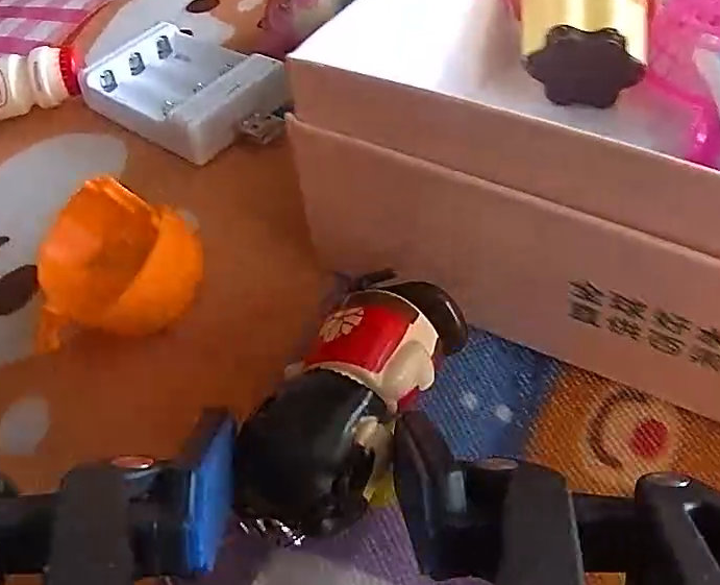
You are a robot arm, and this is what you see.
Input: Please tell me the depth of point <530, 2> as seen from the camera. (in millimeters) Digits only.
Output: 243
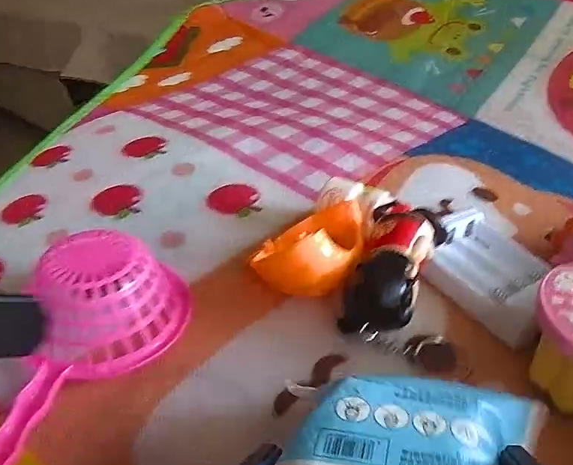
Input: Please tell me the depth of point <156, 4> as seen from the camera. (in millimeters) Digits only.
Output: 1153
